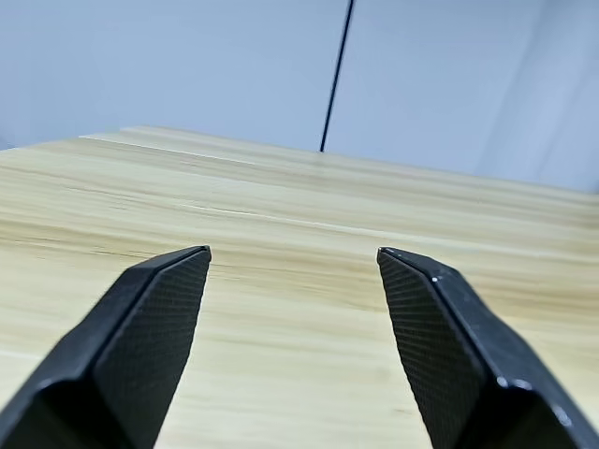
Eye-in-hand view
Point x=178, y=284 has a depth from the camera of 7.8 cm.
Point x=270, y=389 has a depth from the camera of 13.6 cm.
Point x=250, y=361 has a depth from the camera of 14.9 cm.
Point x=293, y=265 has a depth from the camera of 24.2 cm.
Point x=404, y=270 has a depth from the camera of 8.0 cm.
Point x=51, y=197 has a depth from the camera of 28.1 cm.
